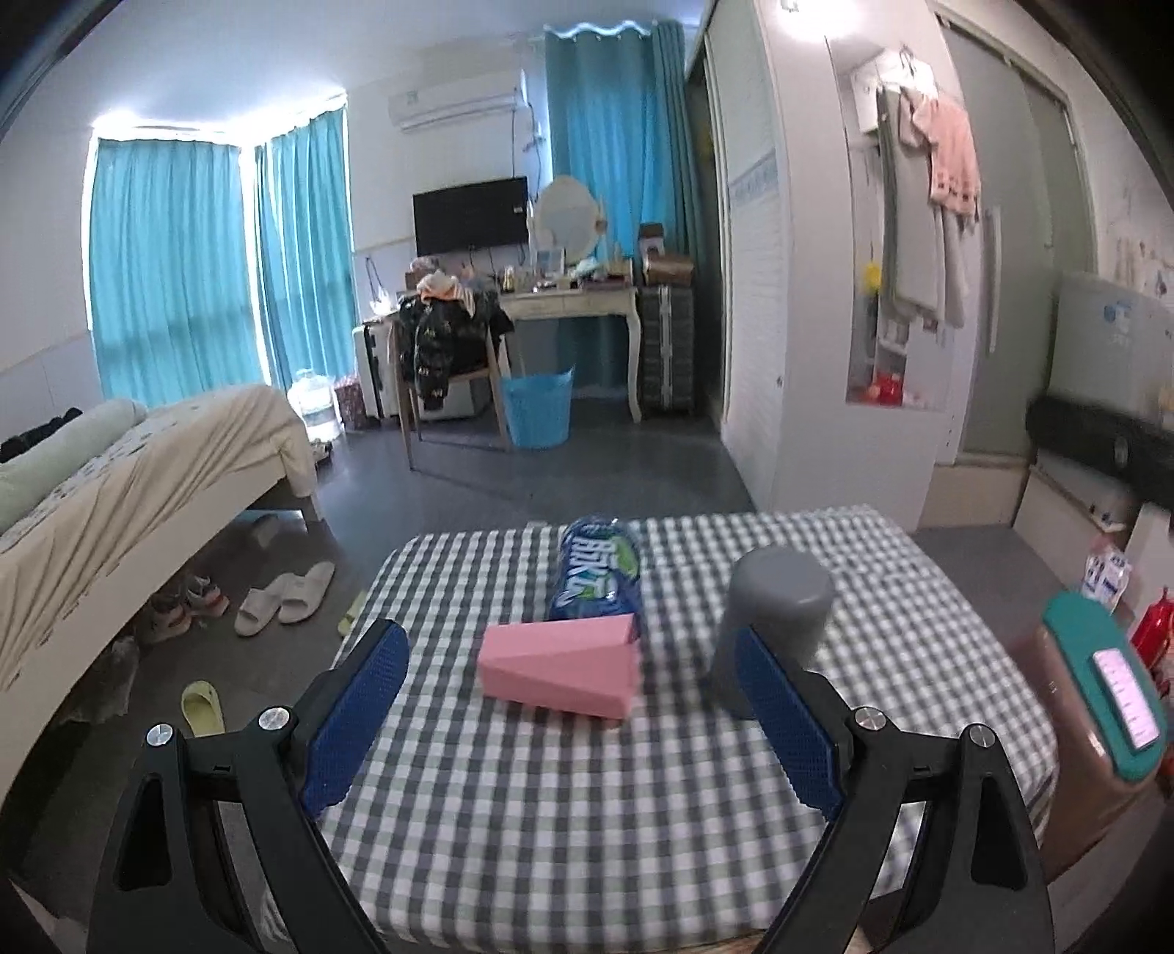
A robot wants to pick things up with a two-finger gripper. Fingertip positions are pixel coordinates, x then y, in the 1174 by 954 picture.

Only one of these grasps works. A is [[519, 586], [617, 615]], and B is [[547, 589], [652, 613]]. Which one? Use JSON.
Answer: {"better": "B", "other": "finger_hits_object"}

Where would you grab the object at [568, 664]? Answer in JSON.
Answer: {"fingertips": [[541, 603], [655, 613]]}

